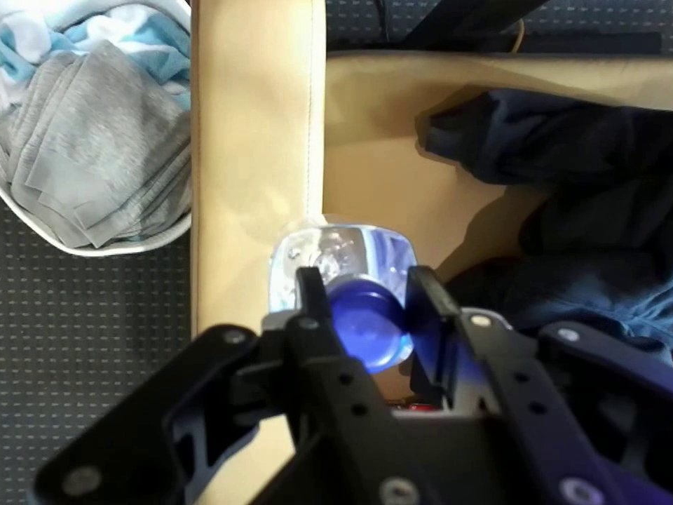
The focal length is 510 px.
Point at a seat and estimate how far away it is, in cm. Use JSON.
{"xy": [289, 102], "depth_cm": 39.5}
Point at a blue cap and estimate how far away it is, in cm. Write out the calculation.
Pixel: (366, 307)
Edge pixels: (352, 279), (389, 366)
Size in pixels = √((389 − 352)² + (366 − 279)²) = 95 px
Real size ≈ 3.2 cm
Depth = focal length × real size ÷ size in pixels = 510 × 3.2 ÷ 95 = 17.2 cm
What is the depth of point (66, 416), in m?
1.149
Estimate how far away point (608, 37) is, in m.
1.033
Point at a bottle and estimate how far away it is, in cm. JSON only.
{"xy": [360, 254], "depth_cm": 19.5}
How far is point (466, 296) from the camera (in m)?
0.598
